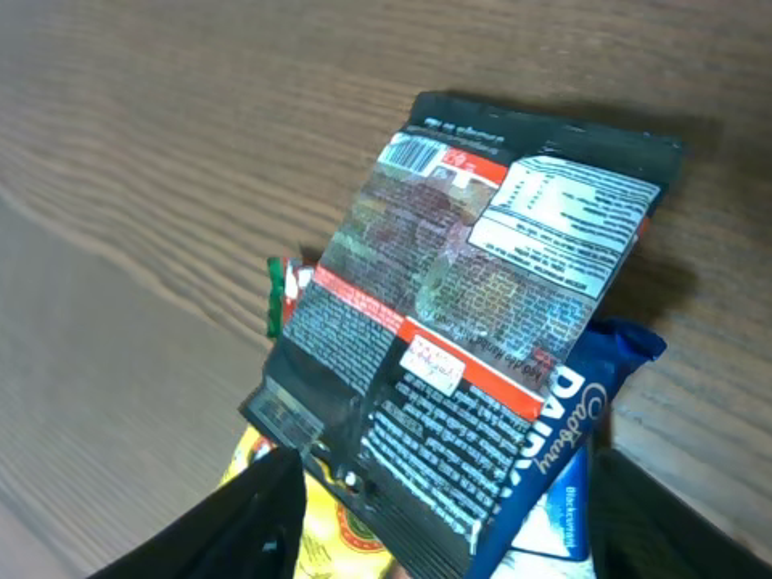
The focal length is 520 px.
In the image, the blue packet @ (576, 459) is, relative to the yellow packet @ (317, 531), on the right.
Horizontal move in the image needed to bring the yellow packet @ (317, 531) to the black packet @ (470, 306): right.
Sliding the blue packet @ (576, 459) over to the black packet @ (470, 306) would move it in the image in this vertical direction: up.
Vertical direction in the photo, the black packet @ (470, 306) to the yellow packet @ (317, 531): down.
